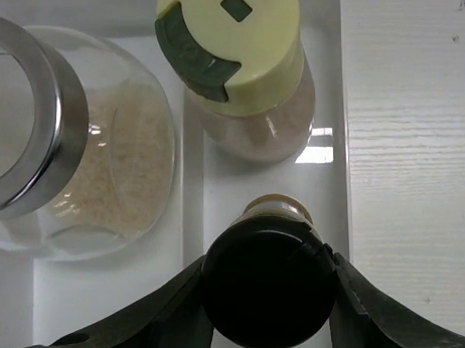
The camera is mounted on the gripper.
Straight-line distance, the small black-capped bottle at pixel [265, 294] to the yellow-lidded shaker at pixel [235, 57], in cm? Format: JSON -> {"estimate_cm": 7.3}
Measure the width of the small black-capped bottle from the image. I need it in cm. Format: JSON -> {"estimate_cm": 4.2}
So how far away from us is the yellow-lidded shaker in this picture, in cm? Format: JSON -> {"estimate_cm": 12.4}
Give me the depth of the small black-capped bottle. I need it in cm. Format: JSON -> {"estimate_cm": 12.0}
